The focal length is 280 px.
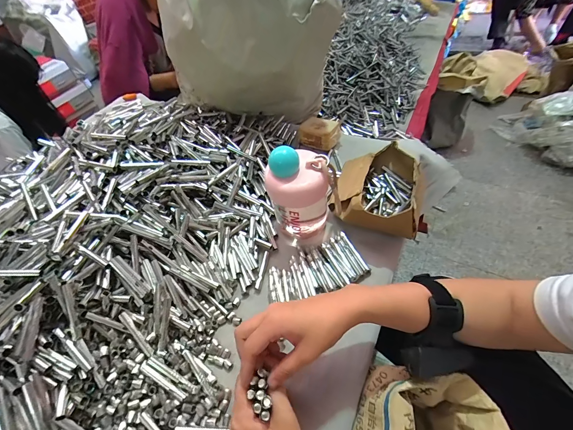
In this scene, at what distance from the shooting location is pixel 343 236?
1.525 ft

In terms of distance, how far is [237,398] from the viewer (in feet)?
0.92

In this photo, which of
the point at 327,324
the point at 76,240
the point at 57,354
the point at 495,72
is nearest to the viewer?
the point at 327,324

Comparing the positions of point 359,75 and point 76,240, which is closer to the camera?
point 76,240

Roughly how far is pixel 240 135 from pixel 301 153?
0.26 m

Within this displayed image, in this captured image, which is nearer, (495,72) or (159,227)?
(159,227)

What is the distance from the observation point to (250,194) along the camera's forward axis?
0.54 m

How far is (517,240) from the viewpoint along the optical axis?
3.917ft

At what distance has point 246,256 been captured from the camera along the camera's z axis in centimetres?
45.3

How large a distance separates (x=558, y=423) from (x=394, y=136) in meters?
0.83

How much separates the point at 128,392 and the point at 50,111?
138.2 centimetres

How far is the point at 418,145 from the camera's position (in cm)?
62.9

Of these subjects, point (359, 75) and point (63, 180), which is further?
point (359, 75)

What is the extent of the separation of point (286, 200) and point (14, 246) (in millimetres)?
354

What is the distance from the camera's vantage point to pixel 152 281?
0.40 meters

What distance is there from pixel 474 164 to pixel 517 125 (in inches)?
20.01

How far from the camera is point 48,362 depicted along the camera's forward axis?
315 mm

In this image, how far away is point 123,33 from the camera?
3.373ft

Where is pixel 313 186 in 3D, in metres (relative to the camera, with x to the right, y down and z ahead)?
(0.036, -0.038, 0.384)

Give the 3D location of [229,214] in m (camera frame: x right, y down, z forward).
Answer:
(-0.097, 0.000, 0.481)

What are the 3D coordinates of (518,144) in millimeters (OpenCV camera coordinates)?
(1331, -406, 1633)

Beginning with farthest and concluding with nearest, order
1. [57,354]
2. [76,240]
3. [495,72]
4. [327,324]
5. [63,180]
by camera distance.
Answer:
[495,72], [63,180], [76,240], [57,354], [327,324]

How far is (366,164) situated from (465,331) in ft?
0.99
